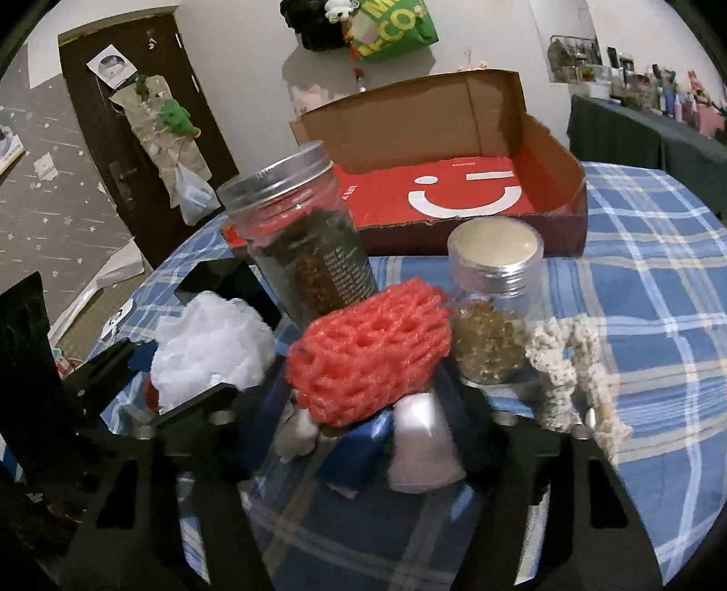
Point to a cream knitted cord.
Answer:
[573, 364]

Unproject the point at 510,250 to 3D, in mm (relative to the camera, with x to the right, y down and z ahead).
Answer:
(56, -15, 94)

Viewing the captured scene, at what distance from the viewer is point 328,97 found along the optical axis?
110.1 cm

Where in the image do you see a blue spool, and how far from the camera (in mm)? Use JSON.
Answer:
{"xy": [355, 446], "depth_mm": 121}

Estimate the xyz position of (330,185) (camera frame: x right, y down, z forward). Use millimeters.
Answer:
(-14, -47, 120)

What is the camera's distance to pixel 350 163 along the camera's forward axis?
45.4 centimetres

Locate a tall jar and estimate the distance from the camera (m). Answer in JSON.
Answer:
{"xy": [300, 237], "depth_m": 0.119}

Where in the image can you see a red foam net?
(368, 355)

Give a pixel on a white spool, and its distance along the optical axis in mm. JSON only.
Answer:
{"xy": [423, 450], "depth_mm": 100}

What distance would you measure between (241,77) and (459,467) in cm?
172.8

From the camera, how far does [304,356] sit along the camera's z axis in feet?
0.340

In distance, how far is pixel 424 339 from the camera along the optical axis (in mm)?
106

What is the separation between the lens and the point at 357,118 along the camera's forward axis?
0.392 m

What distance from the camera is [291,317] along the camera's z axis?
157 mm

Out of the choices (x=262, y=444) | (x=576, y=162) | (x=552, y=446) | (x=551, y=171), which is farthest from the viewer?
(x=551, y=171)

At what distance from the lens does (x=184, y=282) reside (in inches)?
8.07

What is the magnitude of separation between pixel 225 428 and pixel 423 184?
0.351 metres

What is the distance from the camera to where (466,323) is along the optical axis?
117 mm

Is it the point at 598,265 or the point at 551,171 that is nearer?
the point at 598,265

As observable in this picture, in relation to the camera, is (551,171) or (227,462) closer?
(227,462)

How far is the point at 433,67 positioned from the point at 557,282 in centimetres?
117.2

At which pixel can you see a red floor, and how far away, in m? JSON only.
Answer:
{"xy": [455, 191], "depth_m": 0.307}

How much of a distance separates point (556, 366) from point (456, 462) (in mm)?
59
